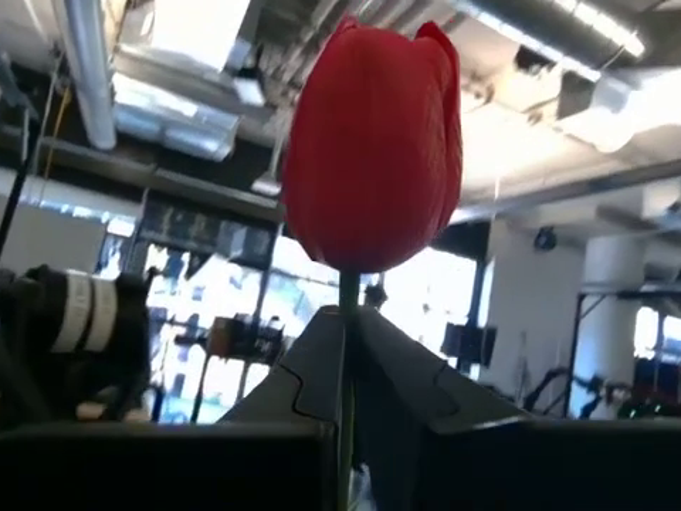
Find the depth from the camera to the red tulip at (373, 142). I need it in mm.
92 mm
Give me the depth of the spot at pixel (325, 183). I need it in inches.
3.7 in
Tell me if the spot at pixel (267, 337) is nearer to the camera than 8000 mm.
Yes
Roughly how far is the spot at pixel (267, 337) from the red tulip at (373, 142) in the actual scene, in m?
3.657 m
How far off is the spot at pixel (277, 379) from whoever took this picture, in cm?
6.9 cm
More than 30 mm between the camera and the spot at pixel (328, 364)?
Yes
